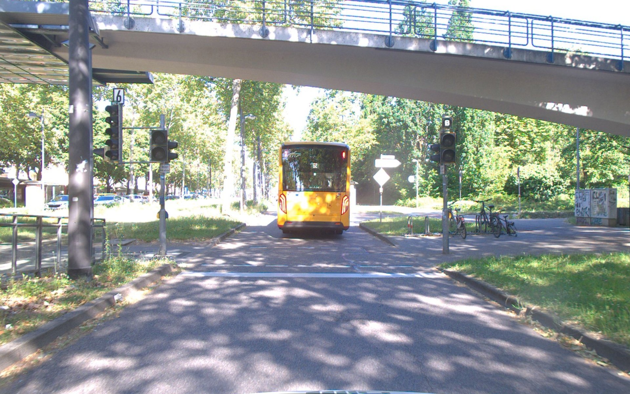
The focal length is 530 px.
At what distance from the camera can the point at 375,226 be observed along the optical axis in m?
23.1

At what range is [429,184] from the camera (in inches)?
2163

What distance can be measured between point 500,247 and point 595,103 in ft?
18.3

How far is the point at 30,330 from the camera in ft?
17.6

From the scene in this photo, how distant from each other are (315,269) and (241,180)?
75.1 ft

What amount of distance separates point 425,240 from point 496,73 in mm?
5368

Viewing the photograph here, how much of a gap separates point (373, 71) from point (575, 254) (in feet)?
23.8

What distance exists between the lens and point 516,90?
15.9m

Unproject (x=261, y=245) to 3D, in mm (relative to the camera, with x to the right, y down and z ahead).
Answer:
(-1833, 1515, 16378)

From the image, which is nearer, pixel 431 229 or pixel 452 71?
pixel 452 71

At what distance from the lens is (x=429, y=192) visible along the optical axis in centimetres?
5563

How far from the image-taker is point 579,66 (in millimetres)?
14849

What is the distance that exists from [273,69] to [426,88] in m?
4.51

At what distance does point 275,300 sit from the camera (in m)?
7.87

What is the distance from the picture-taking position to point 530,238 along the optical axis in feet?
53.6

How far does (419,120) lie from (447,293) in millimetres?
47408

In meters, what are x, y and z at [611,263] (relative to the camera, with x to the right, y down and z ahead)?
(5.31, 1.21, 9.65)

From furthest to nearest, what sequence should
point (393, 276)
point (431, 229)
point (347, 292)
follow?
point (431, 229)
point (393, 276)
point (347, 292)

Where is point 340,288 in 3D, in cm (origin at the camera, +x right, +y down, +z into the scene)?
(34, 152, 899)

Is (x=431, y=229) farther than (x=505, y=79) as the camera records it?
Yes

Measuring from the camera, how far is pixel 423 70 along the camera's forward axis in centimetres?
1555

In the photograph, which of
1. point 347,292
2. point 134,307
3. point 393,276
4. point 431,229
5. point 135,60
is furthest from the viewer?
point 431,229

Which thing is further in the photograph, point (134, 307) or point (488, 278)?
point (488, 278)
